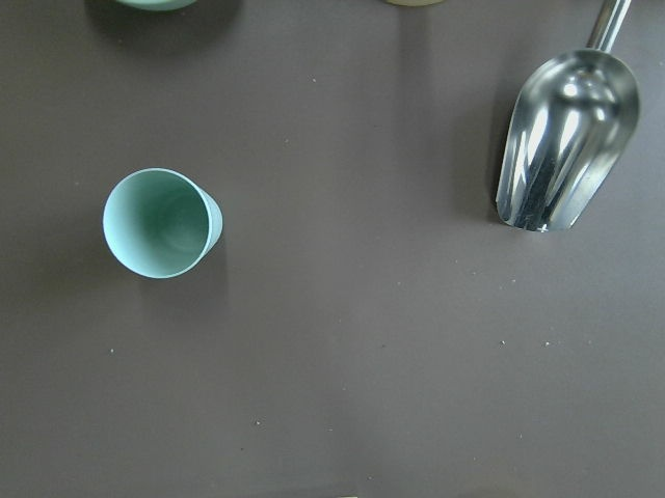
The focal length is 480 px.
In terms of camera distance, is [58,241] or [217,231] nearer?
[217,231]

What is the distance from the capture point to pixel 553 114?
0.389m

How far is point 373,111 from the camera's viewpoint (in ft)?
1.359

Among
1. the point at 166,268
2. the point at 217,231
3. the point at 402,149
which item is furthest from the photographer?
the point at 402,149

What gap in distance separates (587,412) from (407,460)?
16.7 cm

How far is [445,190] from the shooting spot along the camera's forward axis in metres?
0.419

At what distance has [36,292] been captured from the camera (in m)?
0.421

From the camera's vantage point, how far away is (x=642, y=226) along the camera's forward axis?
16.64 inches

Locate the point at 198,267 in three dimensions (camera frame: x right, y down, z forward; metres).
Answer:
(-0.118, 0.017, 0.421)

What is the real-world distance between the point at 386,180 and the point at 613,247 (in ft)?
0.688

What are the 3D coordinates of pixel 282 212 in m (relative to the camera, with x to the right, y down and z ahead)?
(-0.045, -0.031, 0.419)

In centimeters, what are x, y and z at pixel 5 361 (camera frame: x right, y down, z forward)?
(-29.0, 10.1, 42.4)

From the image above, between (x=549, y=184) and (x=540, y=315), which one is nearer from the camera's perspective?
(x=549, y=184)

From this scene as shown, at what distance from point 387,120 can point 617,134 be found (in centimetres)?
18.4

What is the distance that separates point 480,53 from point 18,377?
0.494 m

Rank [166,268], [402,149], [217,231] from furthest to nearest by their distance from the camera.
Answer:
[402,149] → [217,231] → [166,268]

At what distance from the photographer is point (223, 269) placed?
42.1cm

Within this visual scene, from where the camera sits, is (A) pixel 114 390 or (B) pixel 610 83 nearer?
(B) pixel 610 83

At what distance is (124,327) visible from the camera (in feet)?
1.389

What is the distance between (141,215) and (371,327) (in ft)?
0.700

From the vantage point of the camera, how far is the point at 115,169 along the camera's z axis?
1.364 feet

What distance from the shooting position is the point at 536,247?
16.63 inches

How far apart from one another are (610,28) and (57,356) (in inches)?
20.88
